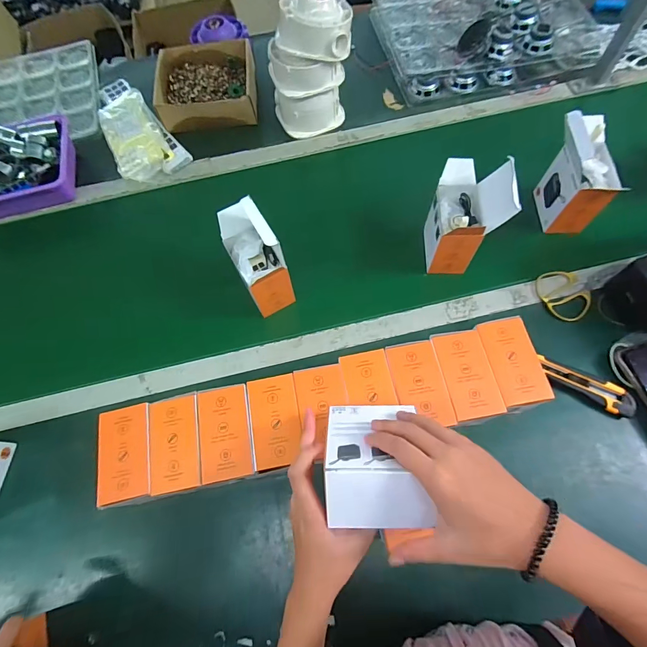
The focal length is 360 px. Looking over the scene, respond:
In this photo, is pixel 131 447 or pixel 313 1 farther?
pixel 313 1

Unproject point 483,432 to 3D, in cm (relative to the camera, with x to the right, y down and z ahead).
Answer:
(23.2, 15.8, 52.1)

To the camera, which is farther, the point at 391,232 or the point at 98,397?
the point at 391,232

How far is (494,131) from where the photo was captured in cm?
75.1

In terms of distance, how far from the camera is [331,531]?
12.76 inches

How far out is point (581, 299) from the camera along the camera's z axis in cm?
59.4

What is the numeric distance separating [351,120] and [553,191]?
443 millimetres

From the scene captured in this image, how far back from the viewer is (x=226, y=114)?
0.765m

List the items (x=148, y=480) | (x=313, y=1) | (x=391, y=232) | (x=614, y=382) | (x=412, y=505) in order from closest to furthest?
(x=412, y=505)
(x=148, y=480)
(x=614, y=382)
(x=313, y=1)
(x=391, y=232)

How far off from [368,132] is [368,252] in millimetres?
284

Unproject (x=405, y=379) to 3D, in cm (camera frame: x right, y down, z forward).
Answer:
(10.4, 7.1, 46.0)

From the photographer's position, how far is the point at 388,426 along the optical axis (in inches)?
13.19

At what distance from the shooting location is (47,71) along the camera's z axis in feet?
2.934

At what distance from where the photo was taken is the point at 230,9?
4.492 feet

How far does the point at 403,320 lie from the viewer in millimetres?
599

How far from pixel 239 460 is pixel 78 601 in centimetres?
31.3

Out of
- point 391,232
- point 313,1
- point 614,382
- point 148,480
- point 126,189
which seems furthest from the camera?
point 391,232

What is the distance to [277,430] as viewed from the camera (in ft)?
1.448

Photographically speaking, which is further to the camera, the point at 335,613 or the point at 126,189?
the point at 126,189

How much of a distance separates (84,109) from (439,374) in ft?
3.190

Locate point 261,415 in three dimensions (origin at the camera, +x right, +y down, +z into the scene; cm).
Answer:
(-7.7, 11.5, 44.9)

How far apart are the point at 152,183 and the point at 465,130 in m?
0.664

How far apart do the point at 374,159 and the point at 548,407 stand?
63.8 centimetres
